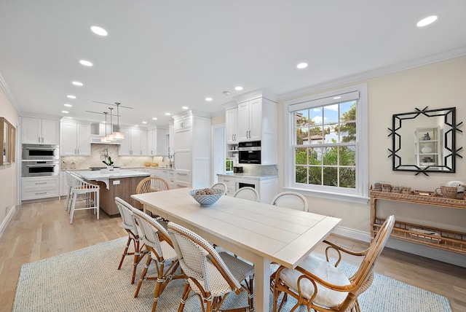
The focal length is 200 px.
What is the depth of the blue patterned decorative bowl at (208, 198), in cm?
209.4
